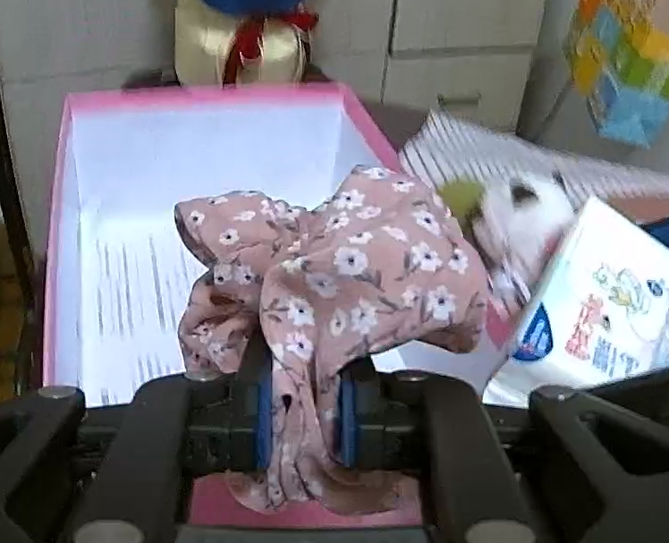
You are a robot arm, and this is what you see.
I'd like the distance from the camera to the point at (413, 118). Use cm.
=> Its depth is about 70.3 centimeters.
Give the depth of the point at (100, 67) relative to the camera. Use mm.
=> It's roughly 1030 millimeters from the lens.
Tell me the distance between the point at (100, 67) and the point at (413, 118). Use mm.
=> Somewhere around 603 millimeters.
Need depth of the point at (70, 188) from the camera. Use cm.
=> It's about 40.8 centimeters away.
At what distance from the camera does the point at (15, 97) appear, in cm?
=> The point at (15, 97) sits about 100.6 centimeters away.
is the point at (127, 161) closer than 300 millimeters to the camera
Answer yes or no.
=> No
